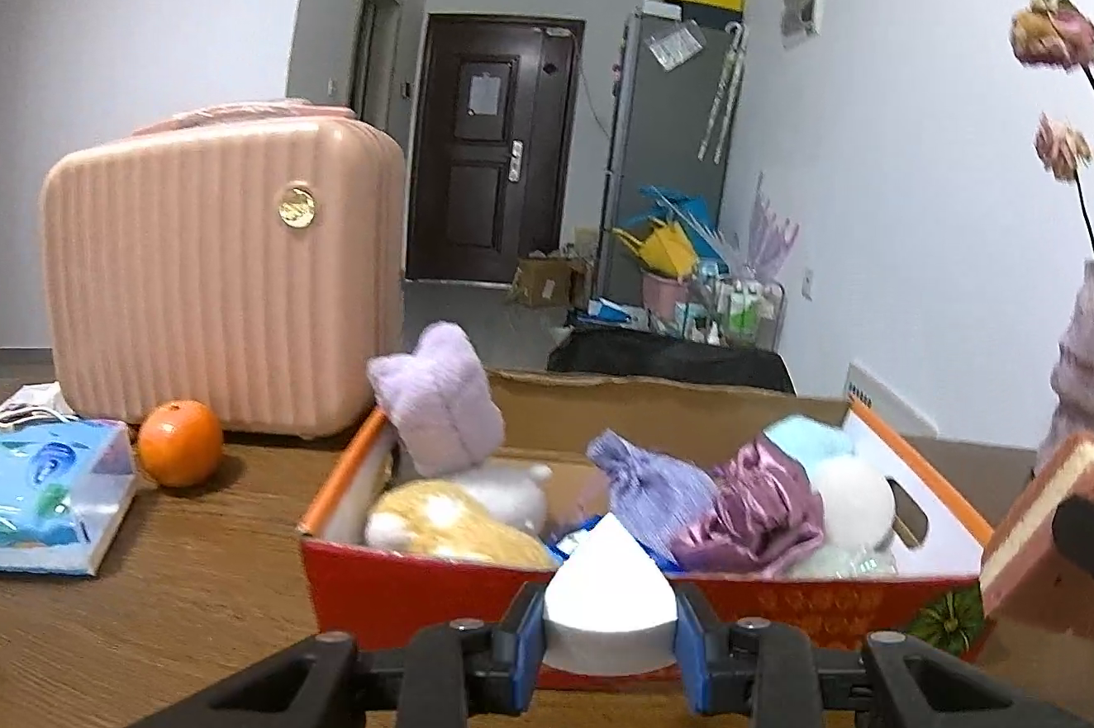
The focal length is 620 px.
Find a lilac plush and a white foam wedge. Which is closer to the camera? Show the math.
Lilac plush: pixel (439, 407), depth ≈ 28.5 cm
White foam wedge: pixel (608, 597), depth ≈ 14.1 cm
Compare the depths: 14.1 < 28.5
Closer to the camera: white foam wedge
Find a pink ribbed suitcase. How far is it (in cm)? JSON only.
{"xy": [220, 283], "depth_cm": 35.5}
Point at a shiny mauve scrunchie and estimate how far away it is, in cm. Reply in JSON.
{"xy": [761, 510], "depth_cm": 26.6}
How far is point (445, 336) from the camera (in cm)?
28.7
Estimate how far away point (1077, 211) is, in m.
0.712
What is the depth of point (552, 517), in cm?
37.8
